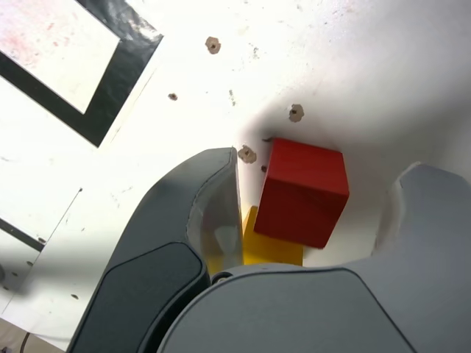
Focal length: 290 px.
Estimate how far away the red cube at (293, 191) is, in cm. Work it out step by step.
Actual size: about 3.7 cm
Edge pixels: (264, 185), (345, 204)
Size in pixels = sqrt((345 - 264)^2 + (204 - 185)^2) = 83 px
Distance from the camera = focal length * actual size / size in pixels = 290 * 3.7 / 83 = 12.9 cm
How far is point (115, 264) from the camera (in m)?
0.072
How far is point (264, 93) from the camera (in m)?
0.154
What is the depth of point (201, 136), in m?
0.178
